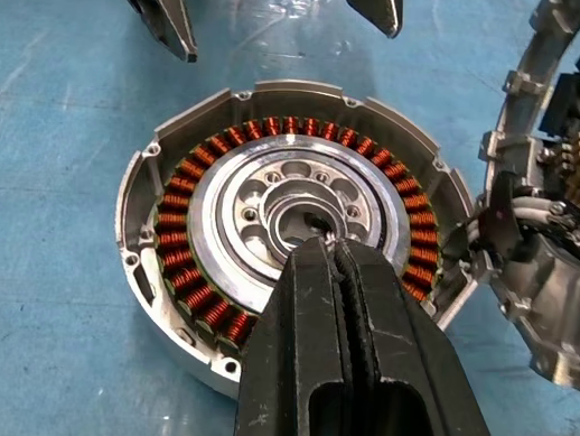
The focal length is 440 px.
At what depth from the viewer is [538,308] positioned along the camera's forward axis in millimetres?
86

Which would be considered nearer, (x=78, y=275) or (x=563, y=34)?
(x=563, y=34)

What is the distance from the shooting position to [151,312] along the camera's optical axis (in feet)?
0.319

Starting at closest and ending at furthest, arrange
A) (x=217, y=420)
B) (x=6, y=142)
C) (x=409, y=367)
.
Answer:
(x=409, y=367), (x=217, y=420), (x=6, y=142)

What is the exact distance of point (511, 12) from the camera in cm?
26.5

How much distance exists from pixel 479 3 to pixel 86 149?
24.4 cm

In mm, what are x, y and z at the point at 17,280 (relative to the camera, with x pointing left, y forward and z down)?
(84, 132, 19)

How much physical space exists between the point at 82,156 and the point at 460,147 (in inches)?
6.08

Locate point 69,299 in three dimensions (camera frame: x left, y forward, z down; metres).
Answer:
(0.067, 0.131, 0.025)

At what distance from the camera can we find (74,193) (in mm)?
152

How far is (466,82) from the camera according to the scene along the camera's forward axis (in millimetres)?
217

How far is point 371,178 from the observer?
0.425ft

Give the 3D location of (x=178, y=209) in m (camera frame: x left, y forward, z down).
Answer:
(0.031, 0.120, -0.003)

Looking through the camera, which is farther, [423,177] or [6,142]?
[6,142]

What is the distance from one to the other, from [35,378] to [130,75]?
12.8cm

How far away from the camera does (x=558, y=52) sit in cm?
10.0

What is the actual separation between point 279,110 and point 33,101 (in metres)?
0.107

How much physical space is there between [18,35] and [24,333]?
146mm

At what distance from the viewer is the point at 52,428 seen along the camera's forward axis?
0.367ft

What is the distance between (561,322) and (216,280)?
7.3 centimetres

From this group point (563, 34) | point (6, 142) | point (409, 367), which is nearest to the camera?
point (409, 367)

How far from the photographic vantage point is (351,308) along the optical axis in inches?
2.83
